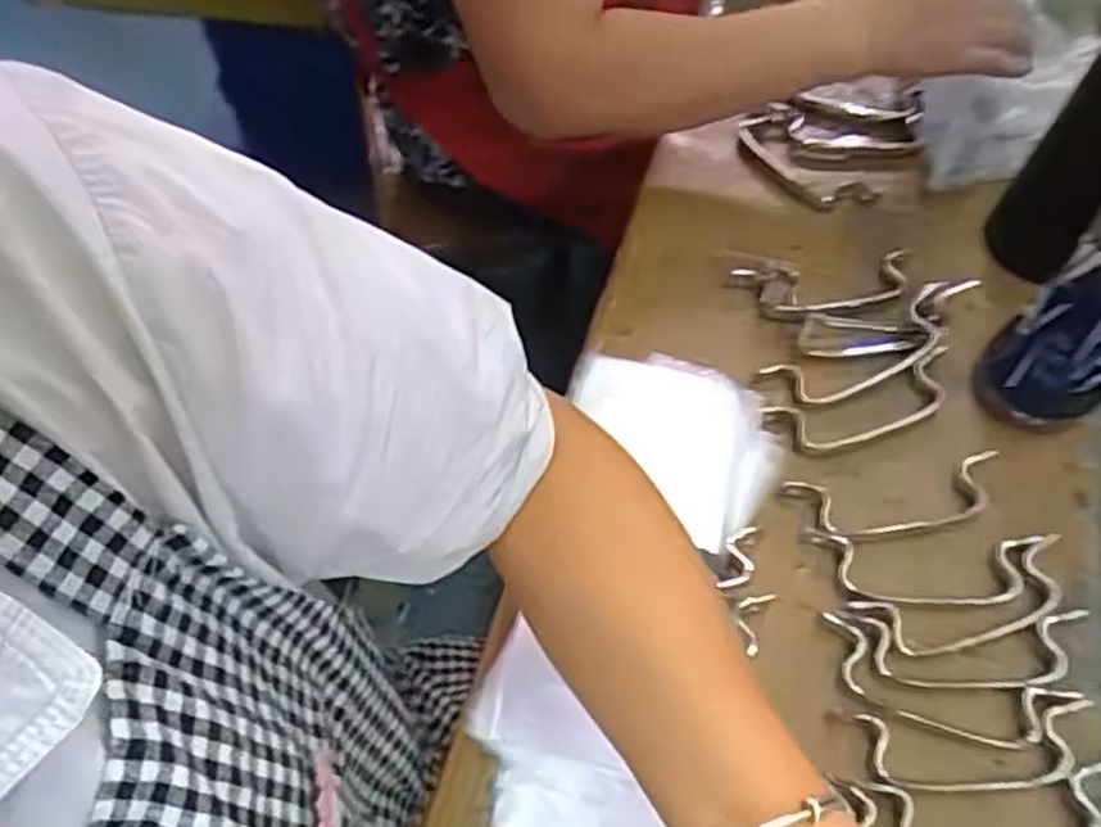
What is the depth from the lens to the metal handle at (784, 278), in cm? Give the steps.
Opposite edges: (727, 286), (902, 270)
Actual size across the view: about 11.9 cm
Size in pixels = sqrt((902 - 727)^2 + (286 - 270)^2) = 176 px
Focal length: about 850 px
Depth = focal length * actual size / size in pixels = 850 * 11.9 / 176 = 57.5 cm
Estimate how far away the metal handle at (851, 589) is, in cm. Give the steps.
Opposite edges: (803, 534), (1043, 540)
Actual size across the view: about 13.4 cm
Size in pixels = sqrt((1043 - 803)^2 + (540 - 534)^2) = 240 px
Depth = focal length * actual size / size in pixels = 850 * 13.4 / 240 = 47.5 cm
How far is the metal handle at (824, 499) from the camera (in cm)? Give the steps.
Opposite edges: (779, 490), (997, 456)
Actual size across the view: about 12.9 cm
Size in pixels = sqrt((997 - 779)^2 + (490 - 456)^2) = 221 px
Depth = focal length * actual size / size in pixels = 850 * 12.9 / 221 = 49.6 cm
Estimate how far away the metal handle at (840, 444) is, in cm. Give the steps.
Opposite edges: (762, 411), (944, 390)
Actual size across the view: about 11.4 cm
Size in pixels = sqrt((944 - 762)^2 + (411 - 390)^2) = 183 px
Depth = focal length * actual size / size in pixels = 850 * 11.4 / 183 = 53.0 cm
